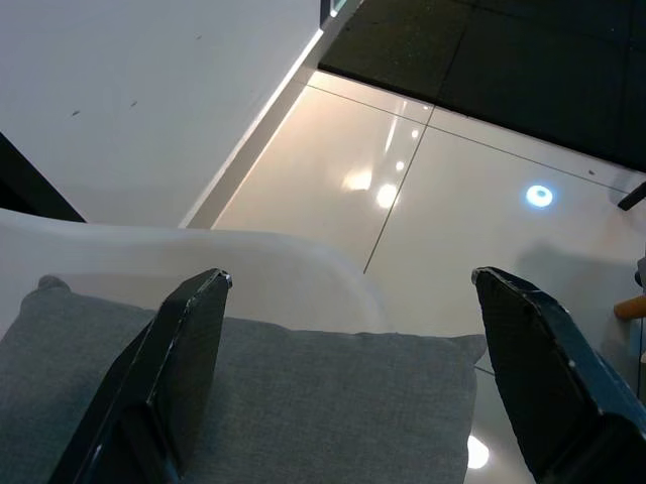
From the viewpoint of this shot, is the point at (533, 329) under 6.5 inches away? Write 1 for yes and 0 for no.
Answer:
1
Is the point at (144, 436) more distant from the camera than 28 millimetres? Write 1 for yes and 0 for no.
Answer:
1
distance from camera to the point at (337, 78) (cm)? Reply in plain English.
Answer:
Seen from the camera, the point at (337, 78) lies at a depth of 112.7 centimetres.
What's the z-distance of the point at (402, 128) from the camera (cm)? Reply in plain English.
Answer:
In this image, the depth of the point at (402, 128) is roughly 105.5 centimetres.
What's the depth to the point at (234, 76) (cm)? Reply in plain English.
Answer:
Looking through the camera, the point at (234, 76) is about 79.4 centimetres away.
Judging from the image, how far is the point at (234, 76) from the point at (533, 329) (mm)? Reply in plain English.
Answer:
As the crow flies, the point at (234, 76) to the point at (533, 329) is 817 millimetres.
